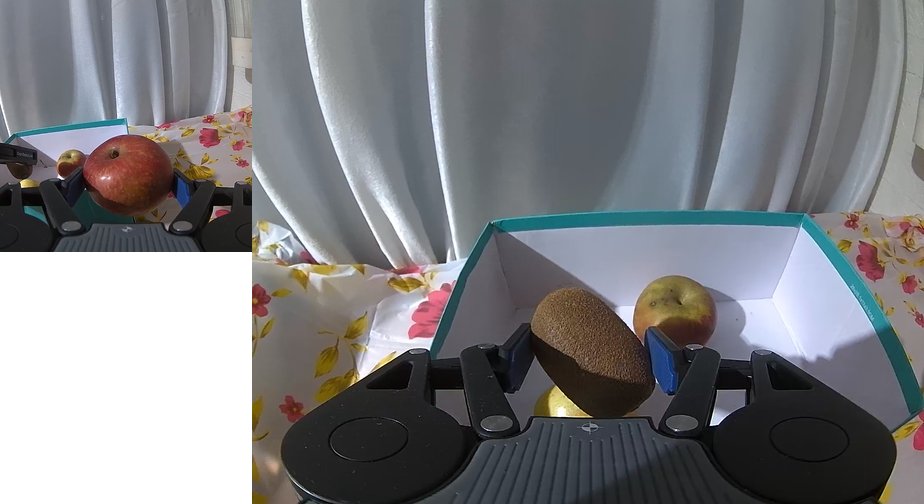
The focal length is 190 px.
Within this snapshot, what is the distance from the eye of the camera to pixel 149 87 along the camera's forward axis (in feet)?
1.760

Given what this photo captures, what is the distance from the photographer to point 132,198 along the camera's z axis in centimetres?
10.2

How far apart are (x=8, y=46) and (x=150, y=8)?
0.384 m

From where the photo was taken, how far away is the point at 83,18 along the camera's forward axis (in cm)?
42.3

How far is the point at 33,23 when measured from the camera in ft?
1.302

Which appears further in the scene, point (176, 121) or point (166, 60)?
point (176, 121)

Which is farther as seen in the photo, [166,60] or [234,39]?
[166,60]

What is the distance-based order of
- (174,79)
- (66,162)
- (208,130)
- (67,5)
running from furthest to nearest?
(174,79) → (208,130) → (67,5) → (66,162)

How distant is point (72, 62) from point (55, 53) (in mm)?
53

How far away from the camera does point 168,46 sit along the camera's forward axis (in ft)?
1.619

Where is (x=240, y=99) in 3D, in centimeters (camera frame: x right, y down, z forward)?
(38.1, -8.9, 54.2)

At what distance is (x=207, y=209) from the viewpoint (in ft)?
0.220

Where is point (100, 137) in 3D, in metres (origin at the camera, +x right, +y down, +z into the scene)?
(-0.056, 0.024, 0.414)

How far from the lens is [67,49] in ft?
1.510

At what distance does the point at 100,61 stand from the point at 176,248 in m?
0.499

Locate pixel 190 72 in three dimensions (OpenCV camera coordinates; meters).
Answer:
(0.205, -0.173, 0.562)

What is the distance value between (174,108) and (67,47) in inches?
14.62

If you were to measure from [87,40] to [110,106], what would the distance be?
0.204m

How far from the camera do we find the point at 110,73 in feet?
1.691

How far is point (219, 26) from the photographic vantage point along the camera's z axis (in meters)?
0.480

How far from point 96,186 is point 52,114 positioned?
1.537ft

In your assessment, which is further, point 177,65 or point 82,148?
point 177,65

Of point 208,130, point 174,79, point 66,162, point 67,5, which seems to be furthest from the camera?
point 174,79
